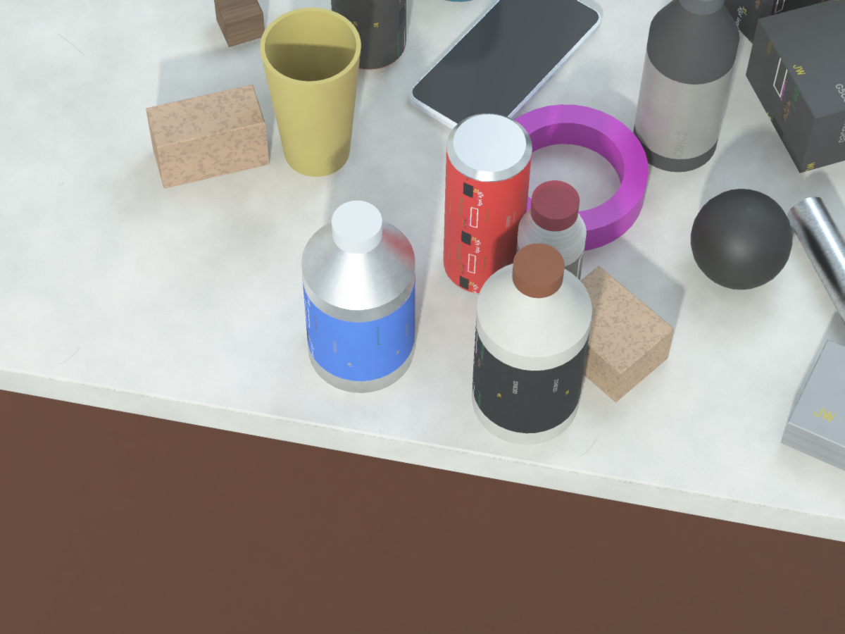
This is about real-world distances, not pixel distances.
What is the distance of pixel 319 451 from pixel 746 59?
100.0 centimetres

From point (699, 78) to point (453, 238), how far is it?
7.58 inches

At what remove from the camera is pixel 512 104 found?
139.0 cm

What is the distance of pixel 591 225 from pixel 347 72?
0.194 metres

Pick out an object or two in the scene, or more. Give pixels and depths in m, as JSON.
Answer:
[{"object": "block", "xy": [239, 20], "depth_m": 1.407}, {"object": "cup", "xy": [313, 104], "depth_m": 1.285}]

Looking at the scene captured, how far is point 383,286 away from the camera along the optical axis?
1.186m

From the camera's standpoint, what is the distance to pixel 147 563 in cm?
221.4

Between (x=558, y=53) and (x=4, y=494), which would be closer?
(x=558, y=53)

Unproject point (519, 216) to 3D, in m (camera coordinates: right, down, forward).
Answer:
(0.062, -0.064, 1.249)

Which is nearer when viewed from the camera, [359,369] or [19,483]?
[359,369]

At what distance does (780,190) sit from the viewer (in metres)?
1.361

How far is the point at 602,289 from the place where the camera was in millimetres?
1270

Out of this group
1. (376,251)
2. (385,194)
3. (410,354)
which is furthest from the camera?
(385,194)

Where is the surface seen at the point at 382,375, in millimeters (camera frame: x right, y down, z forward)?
(-26, 38, 1258)

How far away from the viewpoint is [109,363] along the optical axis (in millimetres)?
1281

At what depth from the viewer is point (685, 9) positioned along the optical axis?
1259 millimetres

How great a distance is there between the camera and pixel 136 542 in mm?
2228

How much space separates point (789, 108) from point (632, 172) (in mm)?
120
